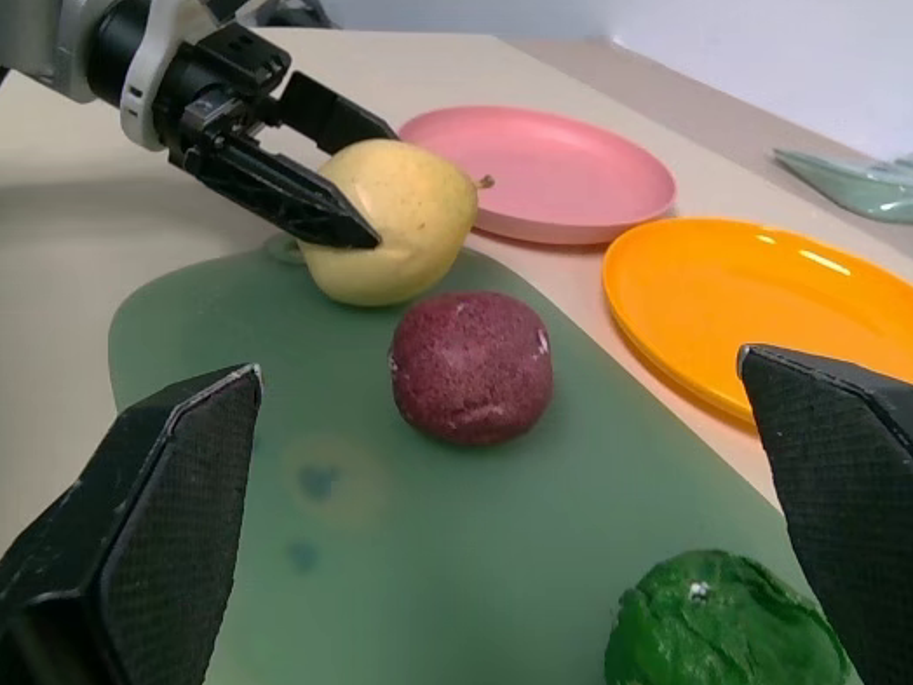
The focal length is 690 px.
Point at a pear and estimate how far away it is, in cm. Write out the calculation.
Pixel: (413, 194)
Edge pixels: (368, 305), (409, 145)
Size in the image = √((409 - 368)² + (305 - 145)²) = 165 px
True size ≈ 7.3 cm
Depth = focal length × true size / size in the image = 690 × 7.3 / 165 = 30.5 cm
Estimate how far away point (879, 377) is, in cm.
7.8
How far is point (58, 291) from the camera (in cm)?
31.3
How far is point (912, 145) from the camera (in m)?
0.637
